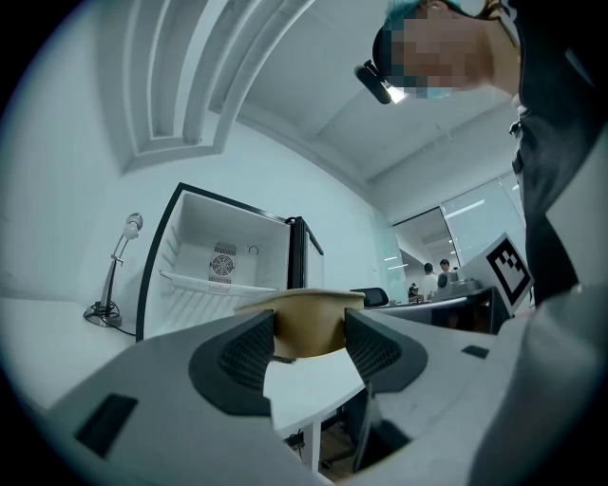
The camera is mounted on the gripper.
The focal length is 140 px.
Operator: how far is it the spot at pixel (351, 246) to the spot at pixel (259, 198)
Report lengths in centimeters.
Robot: 99.8 centimeters.
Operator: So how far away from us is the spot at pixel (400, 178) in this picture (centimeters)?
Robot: 239.4 centimeters.
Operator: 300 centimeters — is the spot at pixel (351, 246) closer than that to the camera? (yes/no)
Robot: Yes.
